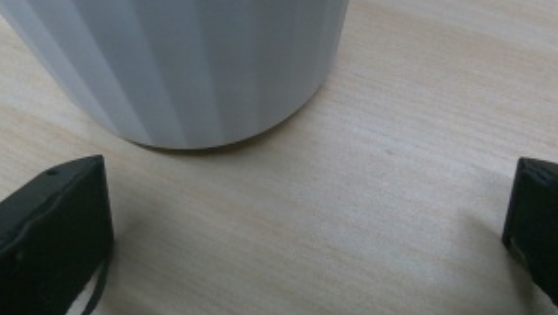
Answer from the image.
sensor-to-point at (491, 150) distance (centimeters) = 11
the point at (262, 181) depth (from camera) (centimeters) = 11
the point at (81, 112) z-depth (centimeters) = 12
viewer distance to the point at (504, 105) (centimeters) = 12
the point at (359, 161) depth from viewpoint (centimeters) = 11
